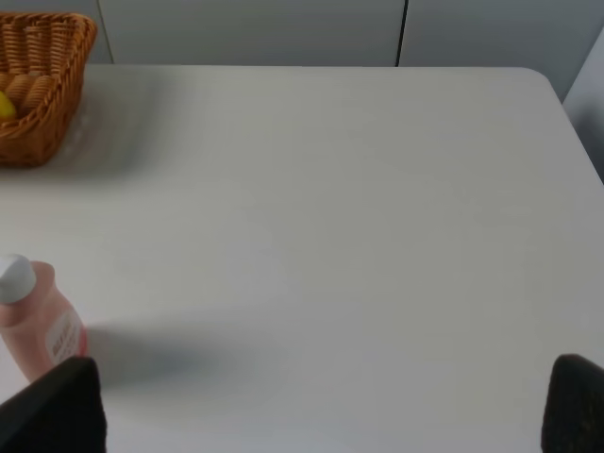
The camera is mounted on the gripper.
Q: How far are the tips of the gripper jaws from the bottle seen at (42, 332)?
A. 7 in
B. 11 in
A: B
